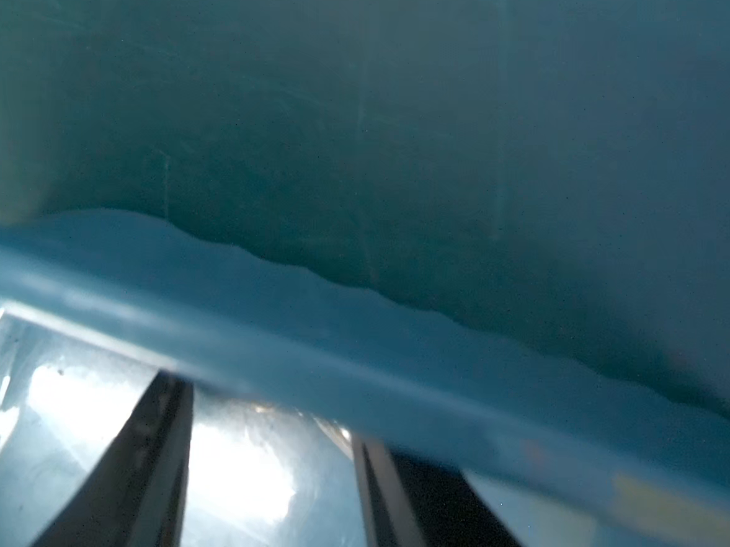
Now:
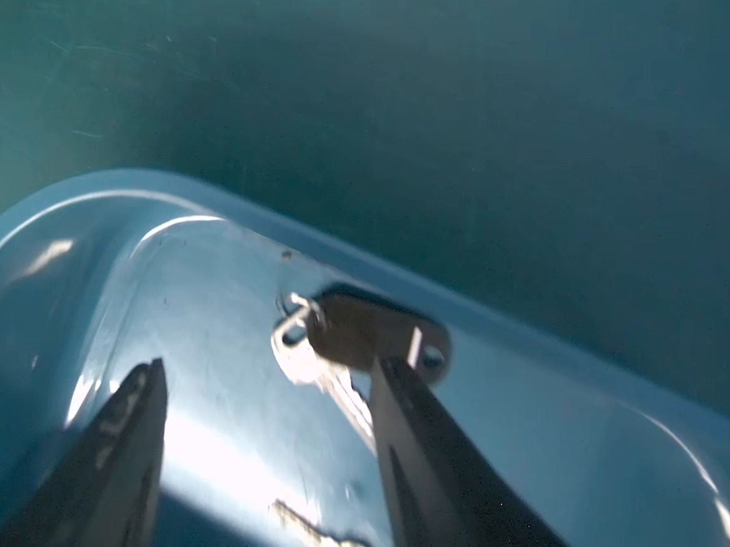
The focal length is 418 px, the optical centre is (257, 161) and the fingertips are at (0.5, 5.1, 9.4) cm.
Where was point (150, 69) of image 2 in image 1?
[6, 21]
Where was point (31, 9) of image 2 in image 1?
out of view
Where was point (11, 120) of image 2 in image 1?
out of view
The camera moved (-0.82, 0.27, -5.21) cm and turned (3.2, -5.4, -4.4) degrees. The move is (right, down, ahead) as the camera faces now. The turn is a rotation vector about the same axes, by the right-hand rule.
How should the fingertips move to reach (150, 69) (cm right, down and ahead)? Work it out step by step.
In image 1: (6, 21)
Lens distortion: small
Without the rotation = (6, 21) rotated by (-3.2, 5.4, 4.4) degrees = (70, 36)
Parallax in x = 70 - 150 = -80 px
Pixels from centre = 70 - 257 = -187 px
Depth = (focal length * move right - pixels from centre * move ahead) / parallax = (418 * (-0.82) - (-187) * (-5.21)) / (-80) = (-342.76 - 974.27) / (-80) = -1317.03 / (-80) = 16.5 cm
Right of the camera ≈ -4.2 cm
Down from the camera ≈ -3.4 cm
Offset = (right, down, depth) - fingertips = (-4.2, -3.4, 16.5) - (0.5, 5.1, 9.4) = (-4.7, -8.5, 7.1) cm
Between the fingers? no
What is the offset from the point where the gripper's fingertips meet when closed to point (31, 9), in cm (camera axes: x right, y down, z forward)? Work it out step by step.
In image 1: out of view, so can't triangulate
Estimated depth ≈ 16.9 cm
Right of the camera ≈ -9.1 cm
Down from the camera ≈ -5.7 cm
Offset = (right, down, depth) - fingertips = (-9.1, -5.7, 16.9) - (0.5, 5.1, 9.4) = (-9.6, -10.8, 7.5) cm
Between the fingers? no
